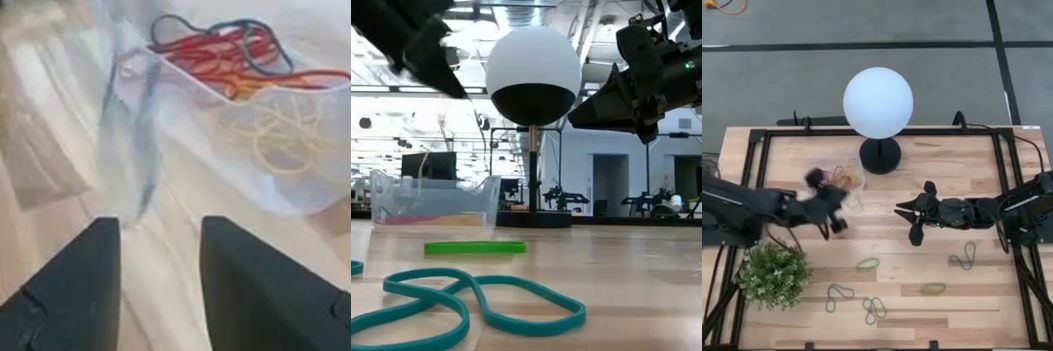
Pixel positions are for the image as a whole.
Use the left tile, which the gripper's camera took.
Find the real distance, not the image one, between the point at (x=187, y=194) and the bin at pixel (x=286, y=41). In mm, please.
180 mm
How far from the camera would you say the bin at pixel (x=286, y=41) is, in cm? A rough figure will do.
45 cm
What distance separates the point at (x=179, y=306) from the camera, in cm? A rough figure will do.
27 cm
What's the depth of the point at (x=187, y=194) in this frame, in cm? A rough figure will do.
32 cm
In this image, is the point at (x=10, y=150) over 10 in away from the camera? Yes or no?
yes
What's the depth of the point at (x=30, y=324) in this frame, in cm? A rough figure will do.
7 cm
